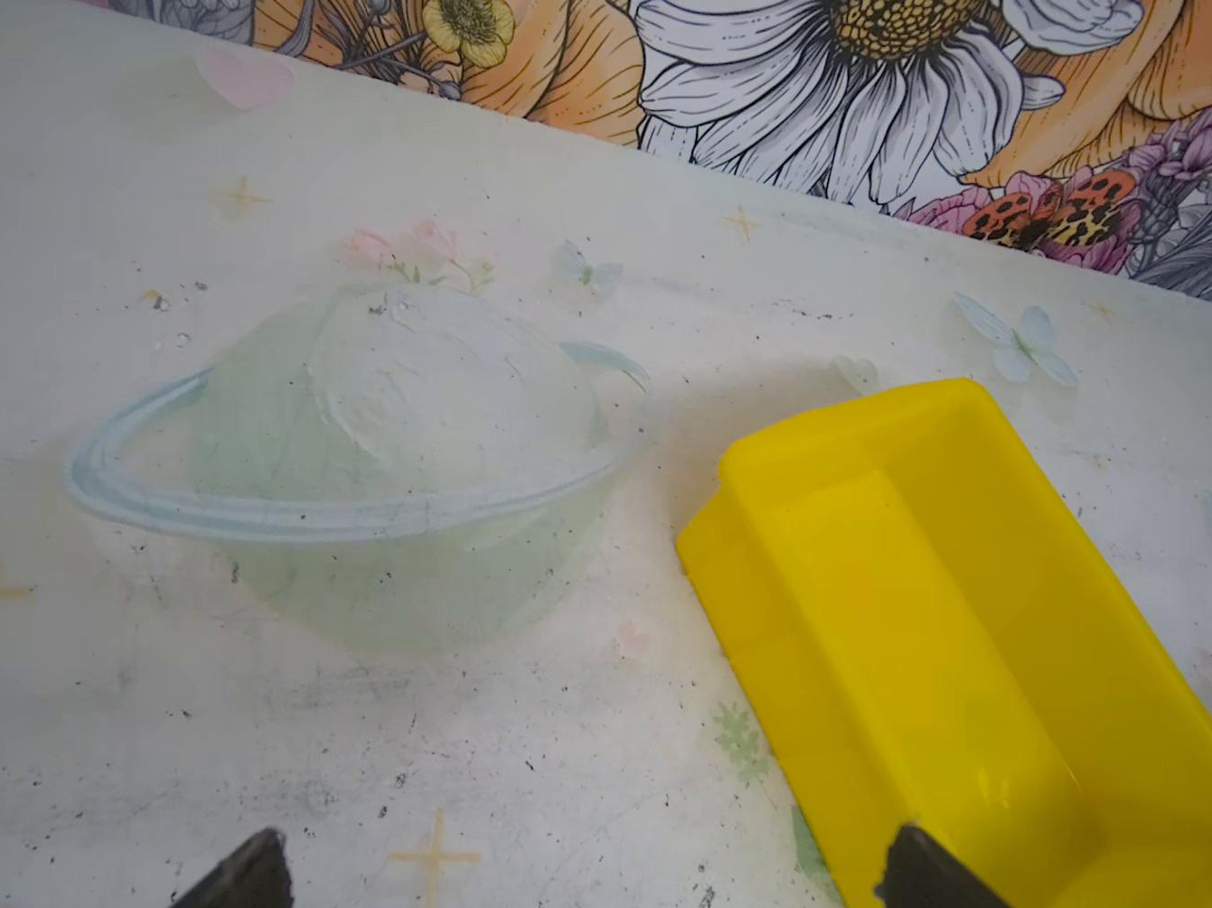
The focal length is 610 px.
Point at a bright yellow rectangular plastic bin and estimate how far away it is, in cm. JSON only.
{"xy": [971, 694], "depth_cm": 32.8}
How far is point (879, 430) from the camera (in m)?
0.307
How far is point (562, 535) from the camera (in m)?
0.300
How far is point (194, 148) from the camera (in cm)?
33.5
